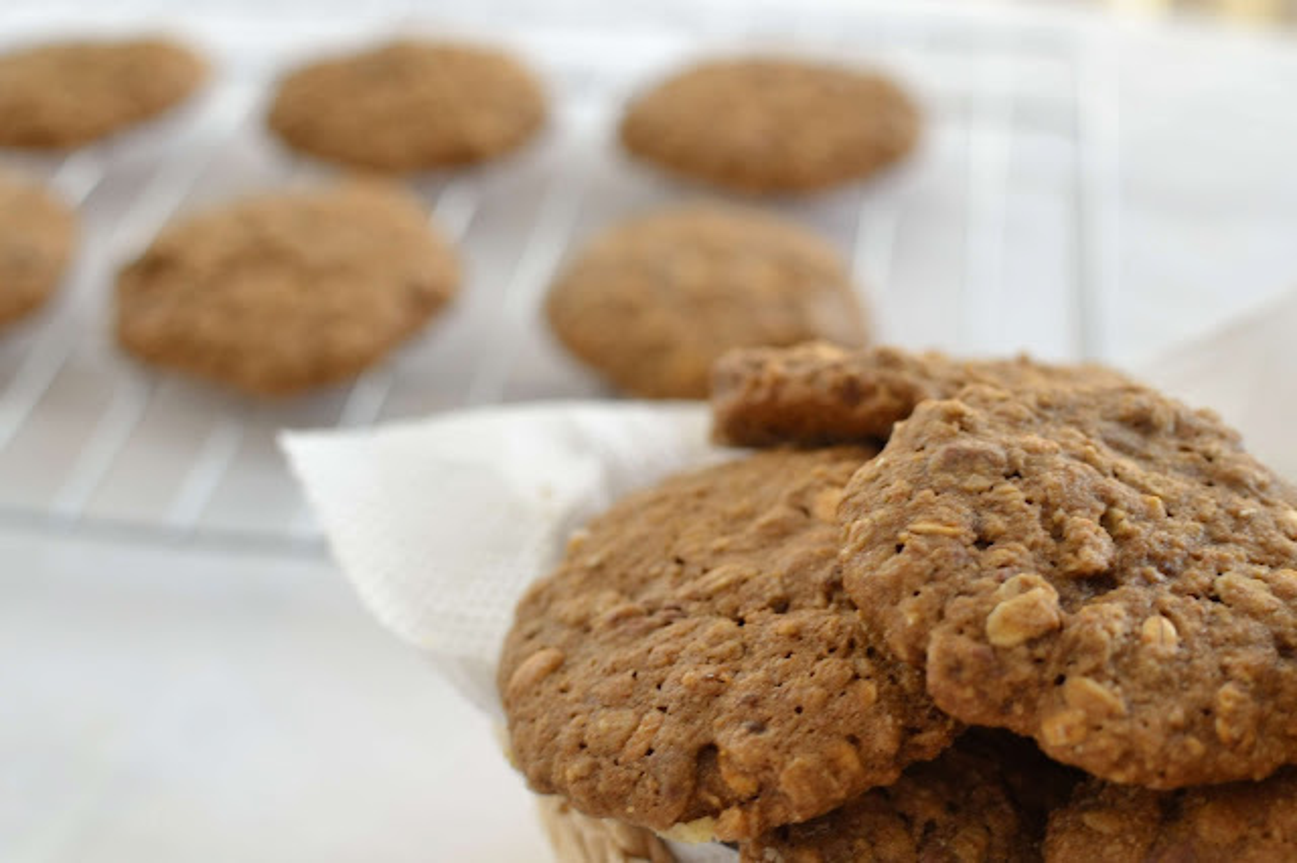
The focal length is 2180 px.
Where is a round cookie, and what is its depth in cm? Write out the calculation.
Location: (710, 659)
Edge pixels: (507, 708), (860, 626)
Apparent span = sqrt((860 - 507)^2 + (708 - 626)^2) = 362 px
True span: about 5.8 cm
Distance from the camera = focal length * true span / apparent span = 2180 * 5.8 / 362 = 34.9 cm
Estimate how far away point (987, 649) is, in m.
0.315
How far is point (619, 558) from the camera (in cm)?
38.5
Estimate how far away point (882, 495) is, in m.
0.339
